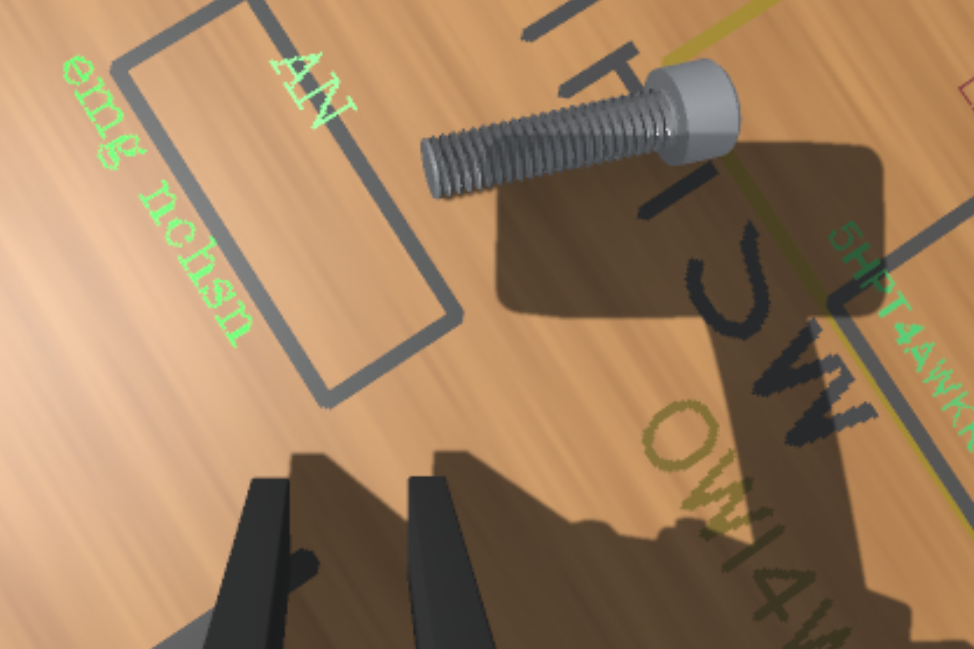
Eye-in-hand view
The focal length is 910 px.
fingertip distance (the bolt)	3 in
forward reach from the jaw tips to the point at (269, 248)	1 in
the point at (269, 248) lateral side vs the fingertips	left
